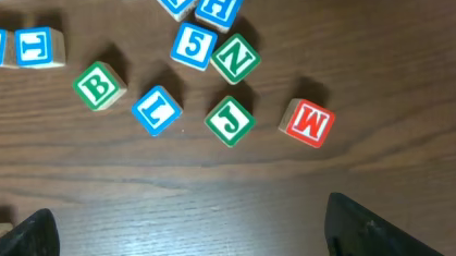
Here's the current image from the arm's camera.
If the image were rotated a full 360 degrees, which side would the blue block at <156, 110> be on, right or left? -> left
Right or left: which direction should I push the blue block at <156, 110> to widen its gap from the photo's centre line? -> left
